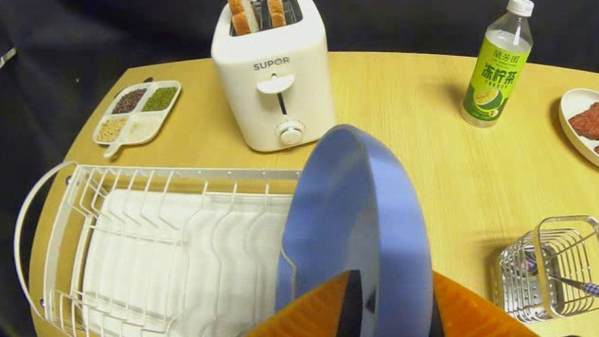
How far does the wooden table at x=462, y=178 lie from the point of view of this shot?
~0.326 m.
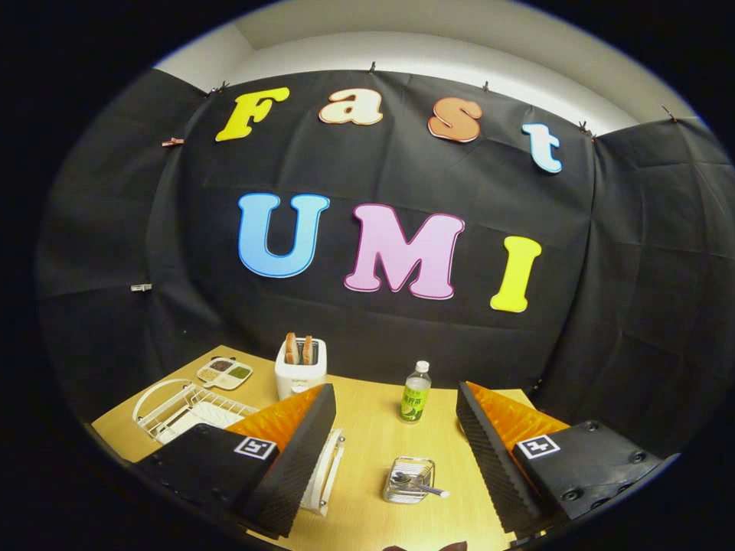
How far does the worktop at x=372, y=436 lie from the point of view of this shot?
~0.465 m.
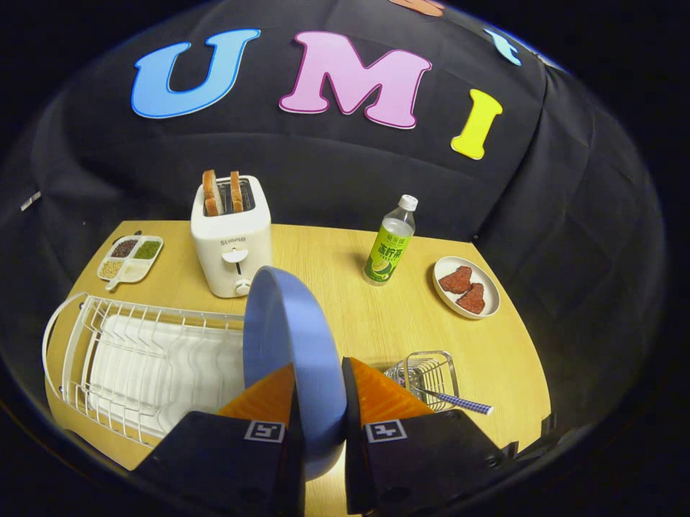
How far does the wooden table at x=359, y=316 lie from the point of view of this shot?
~0.406 m.
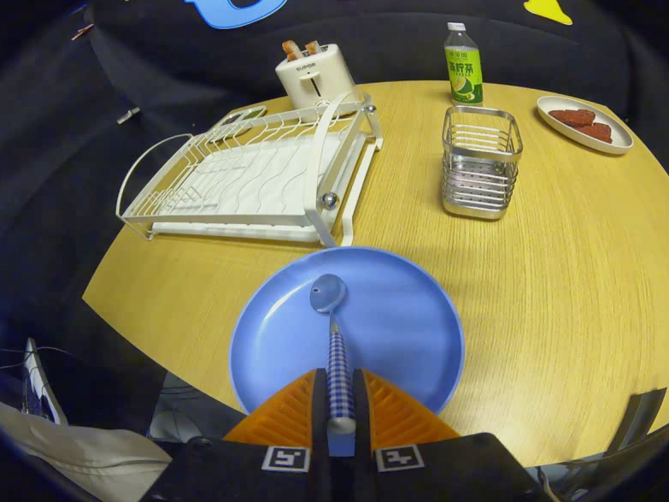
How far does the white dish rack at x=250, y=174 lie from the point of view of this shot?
~0.442 m.
